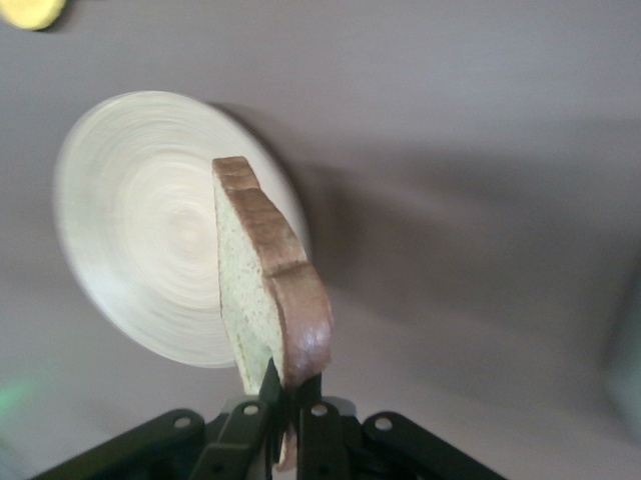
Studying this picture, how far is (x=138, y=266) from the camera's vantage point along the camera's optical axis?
0.461m

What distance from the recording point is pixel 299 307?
151 millimetres

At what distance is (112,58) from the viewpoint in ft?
1.341

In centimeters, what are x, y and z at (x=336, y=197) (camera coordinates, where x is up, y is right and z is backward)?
(4.3, 1.3, -37.6)

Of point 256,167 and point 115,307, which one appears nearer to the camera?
point 256,167

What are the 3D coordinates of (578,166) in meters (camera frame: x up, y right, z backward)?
(0.060, 0.202, -0.304)

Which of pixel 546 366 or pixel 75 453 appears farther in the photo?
pixel 75 453

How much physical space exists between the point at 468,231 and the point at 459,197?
0.032 m

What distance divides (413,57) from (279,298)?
258mm

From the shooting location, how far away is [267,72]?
1.184 ft

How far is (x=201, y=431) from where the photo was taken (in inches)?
4.35

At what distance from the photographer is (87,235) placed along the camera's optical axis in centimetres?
45.4

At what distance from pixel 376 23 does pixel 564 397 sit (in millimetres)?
380

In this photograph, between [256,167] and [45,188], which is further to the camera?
[45,188]

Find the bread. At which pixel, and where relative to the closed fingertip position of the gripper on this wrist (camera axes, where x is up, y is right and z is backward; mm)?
(265, 279), offset (44, -13, 5)

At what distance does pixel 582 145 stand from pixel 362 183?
0.179 metres

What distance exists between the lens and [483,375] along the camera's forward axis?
1.255 feet

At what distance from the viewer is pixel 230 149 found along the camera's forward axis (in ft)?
1.197

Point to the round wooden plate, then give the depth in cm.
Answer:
(140, 241), 45.1 cm
